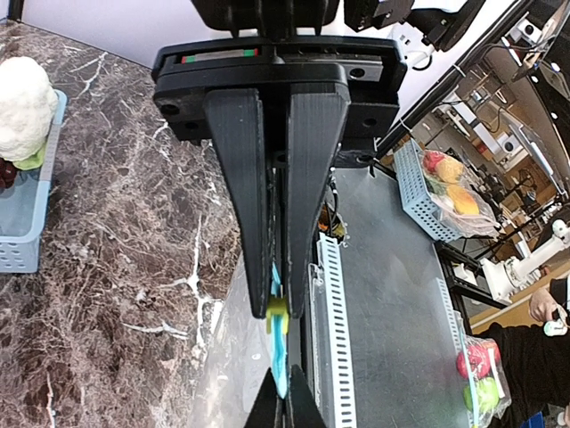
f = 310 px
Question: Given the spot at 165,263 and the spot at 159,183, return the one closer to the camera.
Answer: The spot at 165,263.

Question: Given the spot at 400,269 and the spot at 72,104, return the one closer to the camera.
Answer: The spot at 72,104.

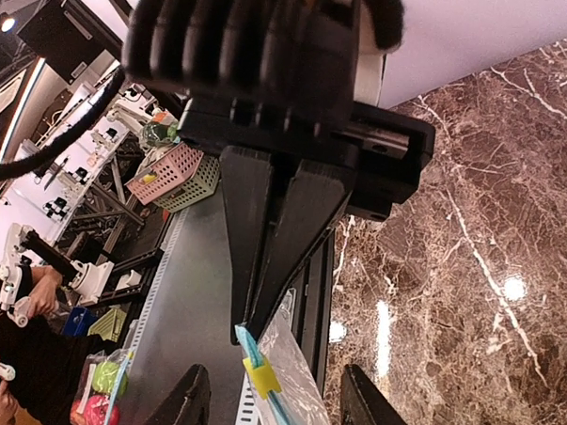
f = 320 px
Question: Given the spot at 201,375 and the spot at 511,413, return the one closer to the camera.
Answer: The spot at 201,375.

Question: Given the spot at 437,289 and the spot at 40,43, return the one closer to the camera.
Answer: The spot at 437,289.

